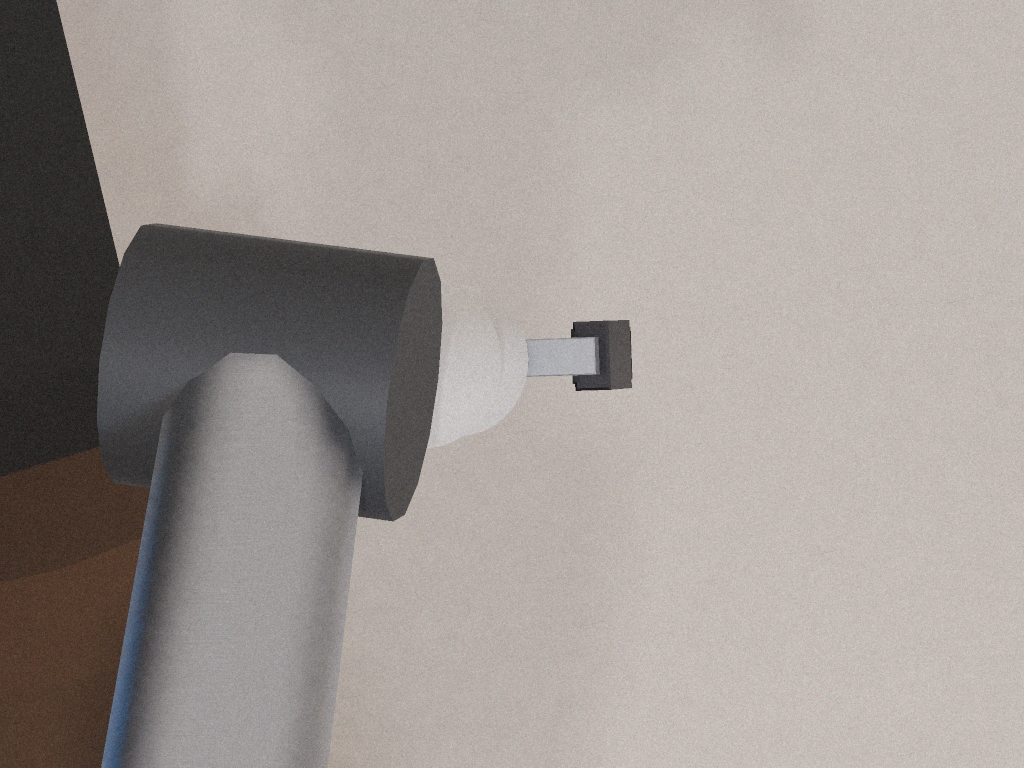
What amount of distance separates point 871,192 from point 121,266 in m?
1.57

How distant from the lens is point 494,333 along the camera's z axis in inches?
57.36

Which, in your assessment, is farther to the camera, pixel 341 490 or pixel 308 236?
pixel 308 236

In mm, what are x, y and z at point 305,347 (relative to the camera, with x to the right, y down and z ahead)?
(-68, -12, 1286)

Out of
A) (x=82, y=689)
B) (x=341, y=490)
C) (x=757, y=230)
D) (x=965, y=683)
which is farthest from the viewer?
(x=757, y=230)

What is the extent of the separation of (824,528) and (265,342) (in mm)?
1414

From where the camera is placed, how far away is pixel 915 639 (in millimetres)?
2612

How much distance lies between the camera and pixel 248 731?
116.9 centimetres

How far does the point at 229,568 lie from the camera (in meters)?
1.22

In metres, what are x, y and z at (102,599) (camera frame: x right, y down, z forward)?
(-0.176, 0.092, 1.664)

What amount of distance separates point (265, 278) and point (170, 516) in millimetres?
100

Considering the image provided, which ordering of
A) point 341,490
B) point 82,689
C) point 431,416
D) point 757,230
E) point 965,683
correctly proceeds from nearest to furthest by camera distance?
1. point 341,490
2. point 431,416
3. point 82,689
4. point 965,683
5. point 757,230

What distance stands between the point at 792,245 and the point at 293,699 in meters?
1.65

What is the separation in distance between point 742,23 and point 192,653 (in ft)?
5.87

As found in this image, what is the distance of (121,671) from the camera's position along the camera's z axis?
120.9 centimetres

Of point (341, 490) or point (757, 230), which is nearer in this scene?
point (341, 490)

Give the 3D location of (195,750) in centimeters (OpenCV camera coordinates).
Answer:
(-9.5, 11.0, 116.0)

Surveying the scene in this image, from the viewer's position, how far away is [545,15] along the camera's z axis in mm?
2937

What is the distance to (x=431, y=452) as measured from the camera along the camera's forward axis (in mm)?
2719

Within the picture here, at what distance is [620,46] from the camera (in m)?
2.92

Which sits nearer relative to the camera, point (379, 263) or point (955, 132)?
point (379, 263)

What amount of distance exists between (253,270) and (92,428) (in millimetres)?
782

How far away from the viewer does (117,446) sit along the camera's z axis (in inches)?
51.49
